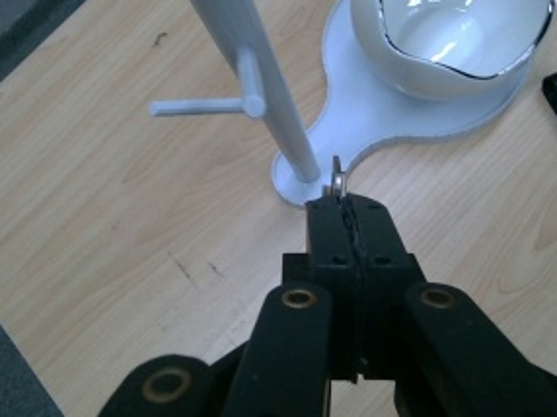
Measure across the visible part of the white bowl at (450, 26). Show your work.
Real size ≈ 12.0 cm
Edges: (357, 37), (542, 37)
Size in pixels = 542 - 357 = 185 px
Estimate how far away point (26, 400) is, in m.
0.985
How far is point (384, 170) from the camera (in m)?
0.342
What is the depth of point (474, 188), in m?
0.327
